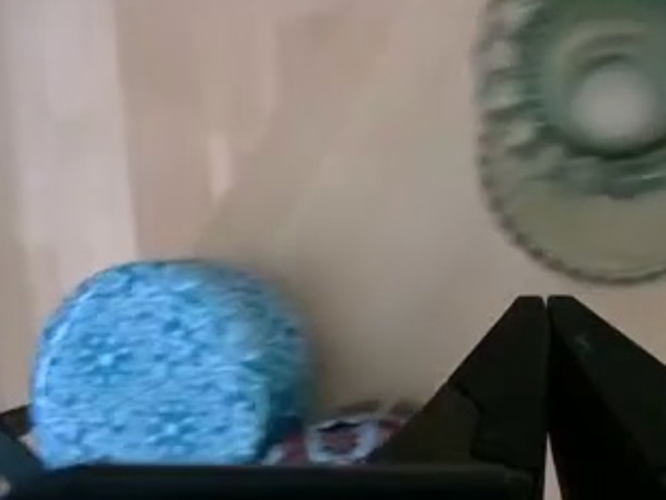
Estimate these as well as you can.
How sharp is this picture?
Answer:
It is rather blurry, with soft edges and little fine detail.
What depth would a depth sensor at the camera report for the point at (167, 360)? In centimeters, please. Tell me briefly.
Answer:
17 cm, roughly.
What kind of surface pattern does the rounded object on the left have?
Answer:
A flower-like pattern with small dark spots
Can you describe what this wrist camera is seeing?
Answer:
The camera looks at a pale, wood-like surface with a rounded blue object on the left and a green, scalloped-edged item at the upper right. Dark gripper parts show along the bottom and lower right. A small part of something with a dark red and white pattern peeks out near the bottom edge.
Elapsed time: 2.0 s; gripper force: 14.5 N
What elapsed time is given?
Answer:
2.0 s
